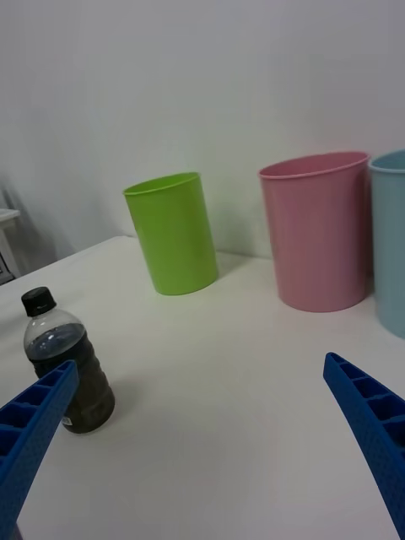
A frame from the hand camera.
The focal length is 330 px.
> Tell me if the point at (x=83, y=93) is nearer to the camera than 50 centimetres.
No.
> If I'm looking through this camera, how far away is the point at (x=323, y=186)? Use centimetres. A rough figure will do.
44 centimetres.
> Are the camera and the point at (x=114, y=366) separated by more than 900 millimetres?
No.
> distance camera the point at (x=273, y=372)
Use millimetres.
434 millimetres.
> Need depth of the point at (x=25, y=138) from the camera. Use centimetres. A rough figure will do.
149 centimetres.
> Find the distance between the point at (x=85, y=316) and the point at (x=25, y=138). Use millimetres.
1191 millimetres.
